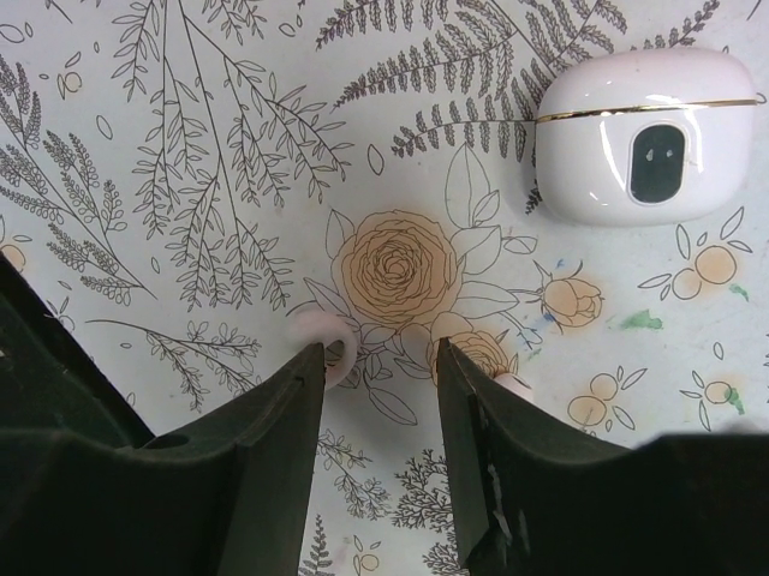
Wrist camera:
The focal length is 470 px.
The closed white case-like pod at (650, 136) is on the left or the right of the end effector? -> Measured against the claw, the closed white case-like pod at (650, 136) lies right.
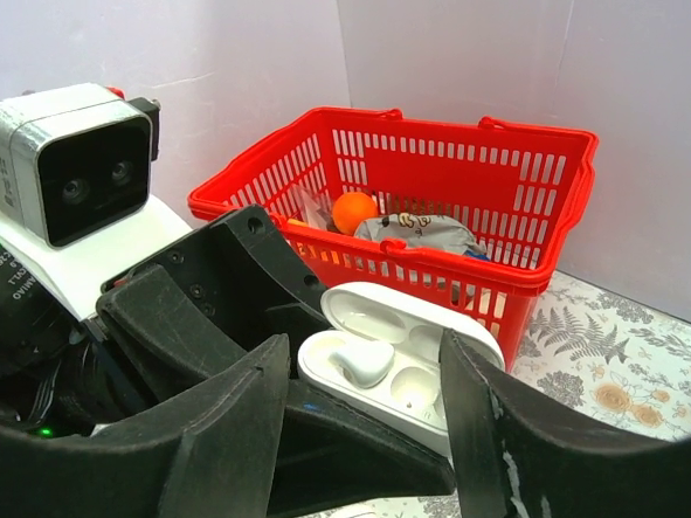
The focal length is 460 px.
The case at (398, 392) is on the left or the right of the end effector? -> Measured against the claw, the case at (398, 392) lies right.
